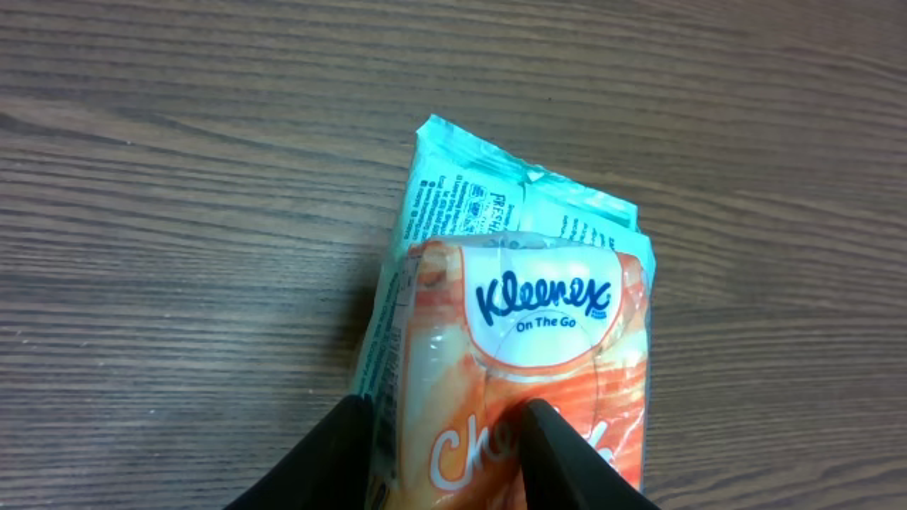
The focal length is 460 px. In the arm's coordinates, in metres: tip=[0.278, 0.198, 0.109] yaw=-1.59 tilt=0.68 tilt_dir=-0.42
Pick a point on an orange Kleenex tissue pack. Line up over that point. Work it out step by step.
Orange Kleenex tissue pack: at (508, 325)
Spot straight below the gripper: (448, 422)
Gap right in the picture ≈ 0.008 m
Gap up in the picture ≈ 0.020 m
Picture right, in the arm's axes = (cos(yaw), sin(yaw)) = (cos(-1.59), sin(-1.59)) = (-0.019, -1.000)
Picture up, in the arm's axes = (-sin(yaw), cos(yaw)) = (1.000, -0.019)
Move = gap right · picture right + gap up · picture up = 0.008 · (-0.019, -1.000) + 0.020 · (1.000, -0.019) = (0.020, -0.008) m
Target = tip + move = (0.278, 0.198) + (0.020, -0.008) = (0.298, 0.190) m
Length of the move = √(0.020² + (-0.008)²) = 0.022 m
Lined up already (within 0.02 m)? 0.022 ≥ 0.02, so no
